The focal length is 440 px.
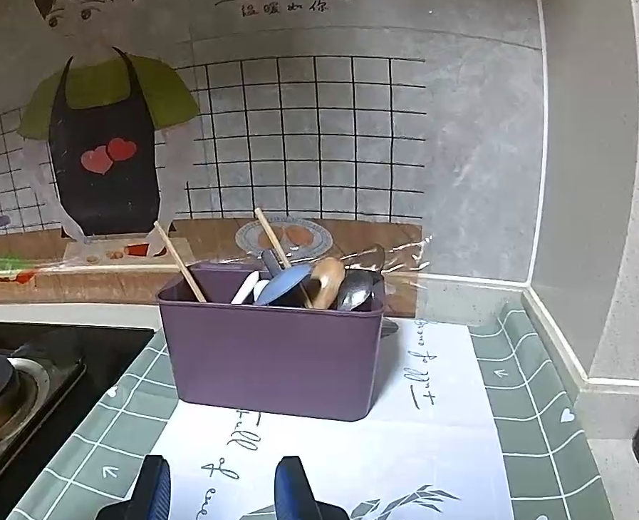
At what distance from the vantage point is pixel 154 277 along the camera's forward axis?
22.24 inches

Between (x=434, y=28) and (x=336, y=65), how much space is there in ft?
0.400

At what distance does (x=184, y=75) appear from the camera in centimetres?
47.5

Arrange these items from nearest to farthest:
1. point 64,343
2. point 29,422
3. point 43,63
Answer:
1. point 29,422
2. point 64,343
3. point 43,63

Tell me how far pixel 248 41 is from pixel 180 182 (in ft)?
0.645

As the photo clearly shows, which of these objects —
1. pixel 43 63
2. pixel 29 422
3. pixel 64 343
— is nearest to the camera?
pixel 29 422

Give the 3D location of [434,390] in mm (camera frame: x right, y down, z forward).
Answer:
(117, 122, 412)

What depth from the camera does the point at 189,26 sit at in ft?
1.482

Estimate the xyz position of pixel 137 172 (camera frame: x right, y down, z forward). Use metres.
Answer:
(-0.225, -0.120, 0.525)

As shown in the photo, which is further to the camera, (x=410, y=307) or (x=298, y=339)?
(x=410, y=307)

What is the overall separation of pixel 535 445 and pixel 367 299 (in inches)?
7.98

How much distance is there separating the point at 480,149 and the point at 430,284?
0.575 ft

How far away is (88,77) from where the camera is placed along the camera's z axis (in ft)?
1.571

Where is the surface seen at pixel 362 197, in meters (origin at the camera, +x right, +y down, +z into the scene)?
(0.052, -0.073, 0.513)

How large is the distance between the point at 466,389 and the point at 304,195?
281mm

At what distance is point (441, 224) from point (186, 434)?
36.6cm

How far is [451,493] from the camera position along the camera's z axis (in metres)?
0.293

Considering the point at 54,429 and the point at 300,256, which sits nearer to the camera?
the point at 54,429

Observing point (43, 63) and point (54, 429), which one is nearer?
point (54, 429)

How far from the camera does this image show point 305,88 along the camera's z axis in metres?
0.473

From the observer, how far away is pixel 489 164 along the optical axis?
1.580 feet

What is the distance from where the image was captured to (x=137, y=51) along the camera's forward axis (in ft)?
1.525

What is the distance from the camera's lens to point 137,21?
450 mm
